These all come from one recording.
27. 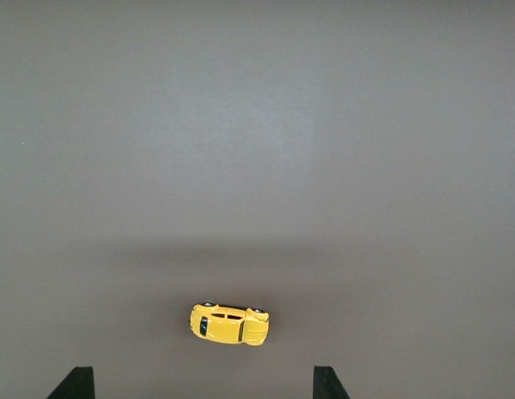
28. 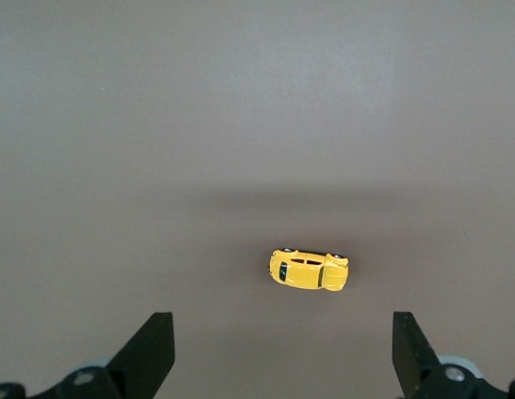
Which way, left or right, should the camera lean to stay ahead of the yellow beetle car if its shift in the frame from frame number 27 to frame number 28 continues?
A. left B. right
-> B.
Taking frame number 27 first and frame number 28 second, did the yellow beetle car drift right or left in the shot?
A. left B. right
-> B.
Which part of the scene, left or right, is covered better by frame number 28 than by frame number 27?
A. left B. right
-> A.
